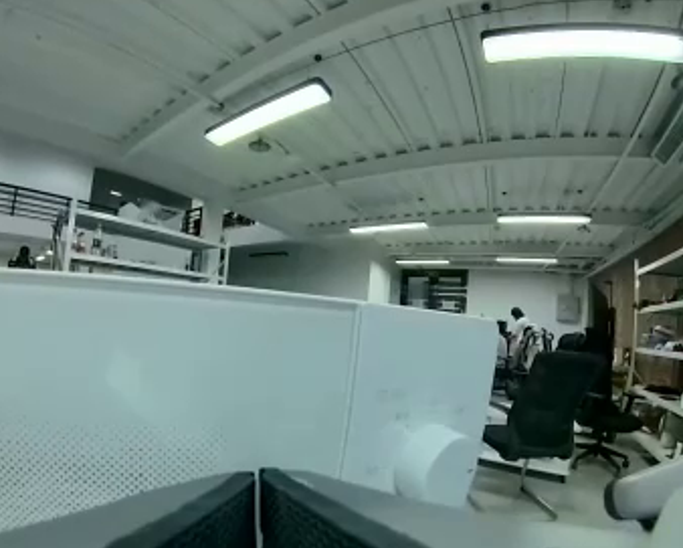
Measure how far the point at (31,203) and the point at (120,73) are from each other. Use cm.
326.1 cm
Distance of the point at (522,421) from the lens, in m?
1.510 m
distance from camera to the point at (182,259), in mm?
3605 mm
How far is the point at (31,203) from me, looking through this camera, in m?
3.192 m
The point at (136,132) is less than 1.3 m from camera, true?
no
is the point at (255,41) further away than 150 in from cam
no
